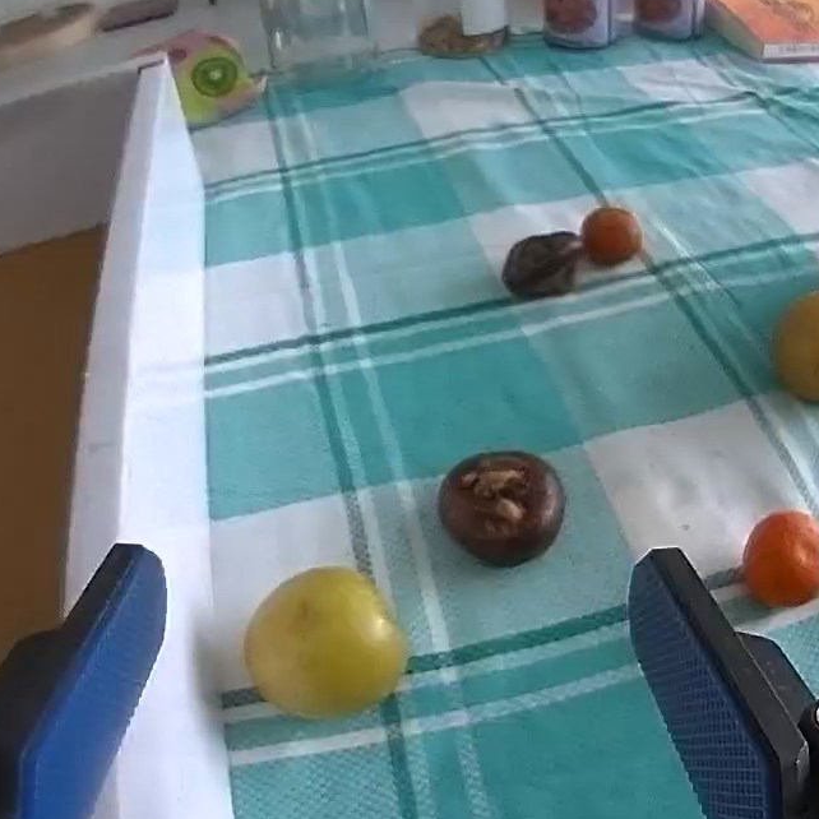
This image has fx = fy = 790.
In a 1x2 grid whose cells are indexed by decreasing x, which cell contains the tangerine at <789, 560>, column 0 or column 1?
Column 0
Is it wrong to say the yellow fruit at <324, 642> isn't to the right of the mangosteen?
No
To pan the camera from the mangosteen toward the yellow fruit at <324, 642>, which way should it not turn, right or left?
Right
